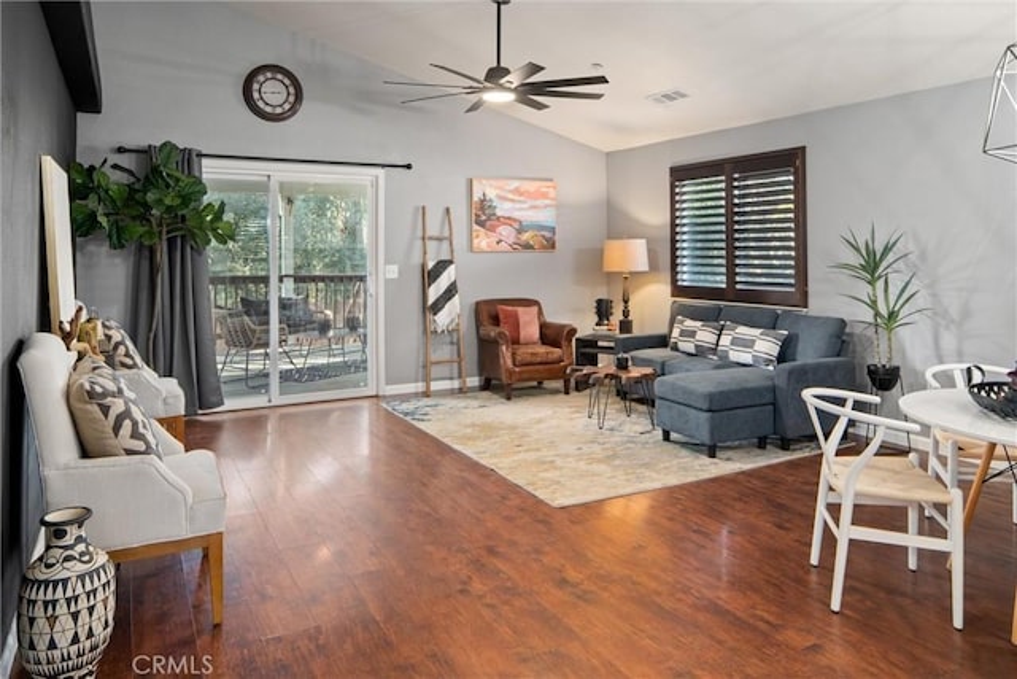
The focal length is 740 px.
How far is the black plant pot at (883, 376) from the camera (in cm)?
507.4
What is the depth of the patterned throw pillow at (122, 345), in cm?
468.4
